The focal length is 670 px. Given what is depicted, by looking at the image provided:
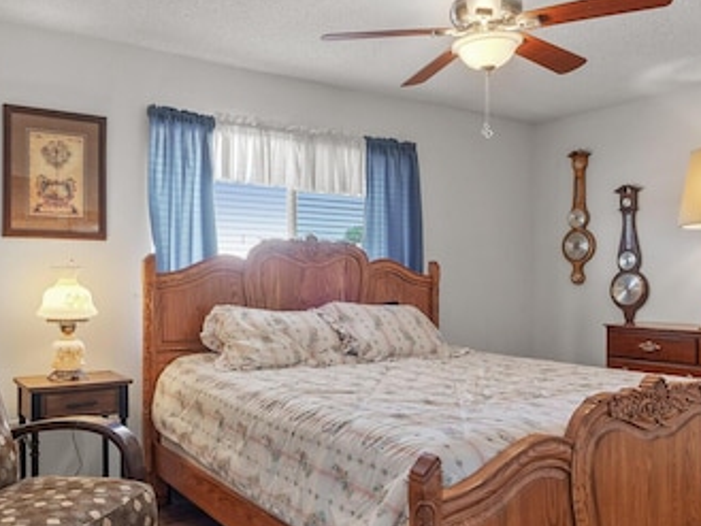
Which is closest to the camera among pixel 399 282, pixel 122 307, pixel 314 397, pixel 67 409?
pixel 314 397

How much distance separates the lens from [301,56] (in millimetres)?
4083

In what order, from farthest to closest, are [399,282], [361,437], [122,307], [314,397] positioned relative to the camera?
[399,282] > [122,307] > [314,397] > [361,437]

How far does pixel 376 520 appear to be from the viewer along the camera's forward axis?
1.88 meters

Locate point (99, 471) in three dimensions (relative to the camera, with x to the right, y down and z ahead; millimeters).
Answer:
(-1419, 1177, 3710)

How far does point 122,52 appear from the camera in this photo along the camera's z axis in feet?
12.7

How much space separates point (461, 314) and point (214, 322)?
90.5 inches

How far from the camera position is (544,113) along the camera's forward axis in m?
5.56

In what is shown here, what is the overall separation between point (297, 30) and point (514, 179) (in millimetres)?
2778

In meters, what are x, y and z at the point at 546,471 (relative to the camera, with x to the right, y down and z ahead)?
(0.58, 0.62, 2.03)

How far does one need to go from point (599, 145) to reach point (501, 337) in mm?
1702

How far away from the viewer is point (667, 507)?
2.39 m

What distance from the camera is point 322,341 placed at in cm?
379

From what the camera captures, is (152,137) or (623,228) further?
(623,228)

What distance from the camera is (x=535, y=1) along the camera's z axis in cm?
329

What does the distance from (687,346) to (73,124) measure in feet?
12.5

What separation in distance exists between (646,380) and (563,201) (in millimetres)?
3464

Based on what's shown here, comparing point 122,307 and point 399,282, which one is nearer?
point 122,307

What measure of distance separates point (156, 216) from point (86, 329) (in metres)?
0.76

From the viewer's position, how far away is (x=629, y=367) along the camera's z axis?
445 cm

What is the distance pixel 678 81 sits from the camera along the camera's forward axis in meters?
4.69

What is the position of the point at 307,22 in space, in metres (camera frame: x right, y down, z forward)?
(-0.23, -1.26, 3.55)

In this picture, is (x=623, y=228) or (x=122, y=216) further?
(x=623, y=228)
